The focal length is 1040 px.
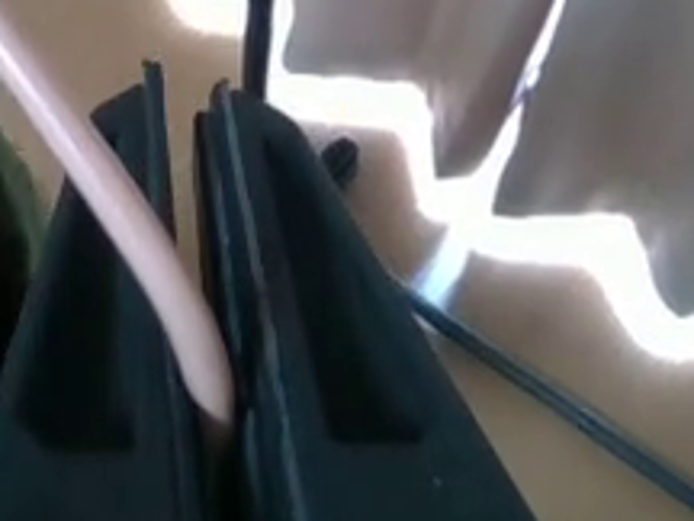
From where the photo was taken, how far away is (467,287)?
1.11 m

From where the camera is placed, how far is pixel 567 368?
1093 mm

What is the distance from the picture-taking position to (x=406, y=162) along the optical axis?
1.14 metres

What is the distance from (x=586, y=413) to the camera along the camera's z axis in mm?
1065

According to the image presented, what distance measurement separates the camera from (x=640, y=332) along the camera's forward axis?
1107 mm

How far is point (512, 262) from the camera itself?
112.4 cm

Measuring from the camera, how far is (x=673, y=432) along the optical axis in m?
1.08
